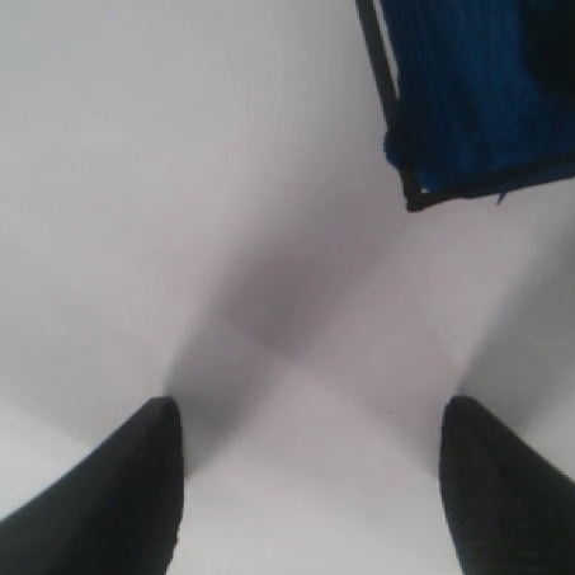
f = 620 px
To be level with the white paper sheet at (90,191), the gripper must still advance 1 cm.
In the left-right direction, the drawn square at (495,103) is displaced from the claw by 3 cm right.
The gripper's vertical error to the white paper sheet at (90,191), expressed in its own frame, is 5 cm up.
